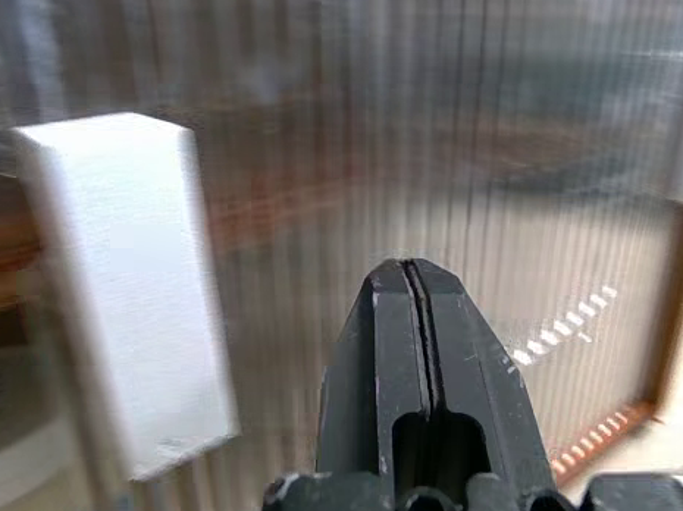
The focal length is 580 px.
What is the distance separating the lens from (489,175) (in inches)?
6.90

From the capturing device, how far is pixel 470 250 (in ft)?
0.583

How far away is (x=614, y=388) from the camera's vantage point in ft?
0.935

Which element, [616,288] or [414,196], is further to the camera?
[616,288]

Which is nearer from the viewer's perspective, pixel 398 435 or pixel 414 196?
pixel 398 435

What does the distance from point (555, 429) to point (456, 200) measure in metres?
0.152

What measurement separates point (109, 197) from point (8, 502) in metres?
0.074

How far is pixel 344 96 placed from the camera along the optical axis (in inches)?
5.34

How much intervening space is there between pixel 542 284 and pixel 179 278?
15.1 cm

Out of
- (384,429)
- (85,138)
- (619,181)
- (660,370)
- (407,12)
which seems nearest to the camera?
(384,429)

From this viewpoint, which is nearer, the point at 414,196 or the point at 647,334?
the point at 414,196

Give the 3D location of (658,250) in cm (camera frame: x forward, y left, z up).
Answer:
(26.2, -14.8, 0.2)

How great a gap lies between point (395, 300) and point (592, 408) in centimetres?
23.5

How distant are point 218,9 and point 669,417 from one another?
0.334m

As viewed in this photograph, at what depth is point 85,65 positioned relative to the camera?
9.9 centimetres

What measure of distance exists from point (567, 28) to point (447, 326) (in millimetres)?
137

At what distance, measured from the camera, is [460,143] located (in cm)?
16.3

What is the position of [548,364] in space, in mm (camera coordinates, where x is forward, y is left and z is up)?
(237, -86, -46)

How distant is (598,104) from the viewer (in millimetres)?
199

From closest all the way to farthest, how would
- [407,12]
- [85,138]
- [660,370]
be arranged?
[85,138], [407,12], [660,370]

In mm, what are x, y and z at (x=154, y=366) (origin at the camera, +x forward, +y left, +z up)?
(102, 32, -19)

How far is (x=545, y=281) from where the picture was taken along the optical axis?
0.212 m

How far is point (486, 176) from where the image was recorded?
0.175 m
